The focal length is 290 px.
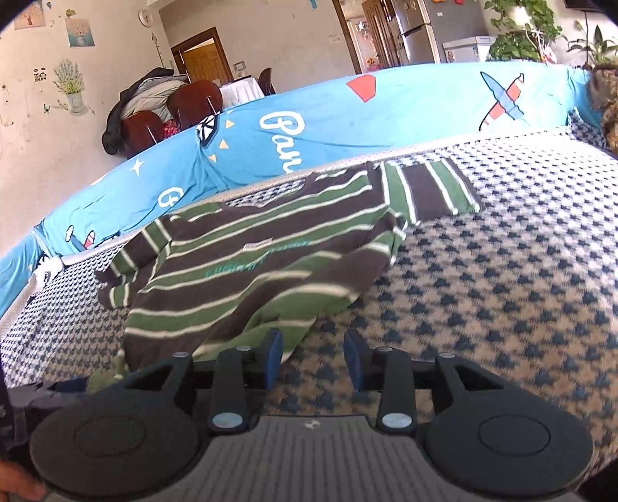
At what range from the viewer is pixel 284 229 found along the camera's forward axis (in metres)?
0.373

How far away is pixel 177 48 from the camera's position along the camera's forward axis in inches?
120.37

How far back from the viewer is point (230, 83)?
169.9cm

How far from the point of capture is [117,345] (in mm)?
292

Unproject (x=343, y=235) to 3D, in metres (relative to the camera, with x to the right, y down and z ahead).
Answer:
(0.036, -0.037, 0.321)

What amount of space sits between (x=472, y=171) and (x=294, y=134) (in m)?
0.330

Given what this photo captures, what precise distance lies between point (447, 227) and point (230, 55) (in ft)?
14.644

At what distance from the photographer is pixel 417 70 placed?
0.446 m

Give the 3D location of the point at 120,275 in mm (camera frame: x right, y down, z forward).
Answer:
(-309, 11, 393)

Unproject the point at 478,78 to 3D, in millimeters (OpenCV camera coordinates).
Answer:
(347, -395, 425)

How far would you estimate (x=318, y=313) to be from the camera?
0.211 meters

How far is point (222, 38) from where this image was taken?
3056 millimetres

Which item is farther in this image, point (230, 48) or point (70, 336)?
point (230, 48)

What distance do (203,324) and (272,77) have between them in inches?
167.70

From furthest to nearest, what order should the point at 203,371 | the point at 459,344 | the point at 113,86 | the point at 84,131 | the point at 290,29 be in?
1. the point at 290,29
2. the point at 113,86
3. the point at 84,131
4. the point at 459,344
5. the point at 203,371

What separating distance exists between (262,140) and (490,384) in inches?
21.91

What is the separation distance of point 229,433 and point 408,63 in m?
3.081

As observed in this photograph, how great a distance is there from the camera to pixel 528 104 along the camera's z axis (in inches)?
16.36

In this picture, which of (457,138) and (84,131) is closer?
(457,138)

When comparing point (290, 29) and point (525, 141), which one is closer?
point (525, 141)

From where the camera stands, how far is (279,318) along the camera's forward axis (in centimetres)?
20.2

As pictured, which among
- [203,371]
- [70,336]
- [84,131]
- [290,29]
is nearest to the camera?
[203,371]

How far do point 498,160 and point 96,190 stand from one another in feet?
2.944
